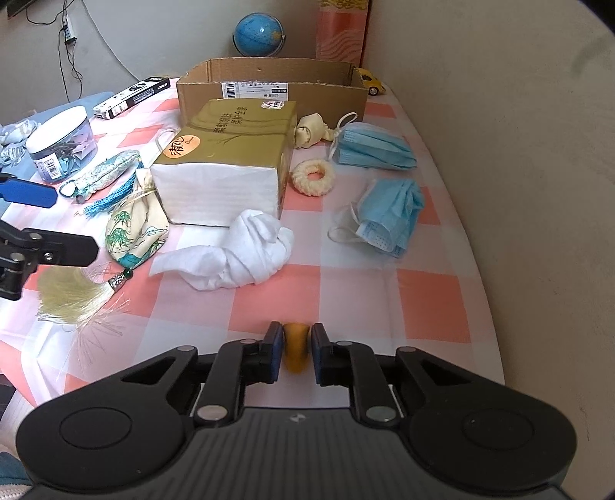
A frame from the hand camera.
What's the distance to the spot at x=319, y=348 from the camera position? 0.104 meters
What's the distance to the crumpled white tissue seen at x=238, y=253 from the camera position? 0.174 meters
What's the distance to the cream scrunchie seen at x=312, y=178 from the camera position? 0.275 meters
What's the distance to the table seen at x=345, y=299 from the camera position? 0.191 meters
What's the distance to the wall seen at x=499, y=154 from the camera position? 0.192 meters
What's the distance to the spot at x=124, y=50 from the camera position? 0.971 meters
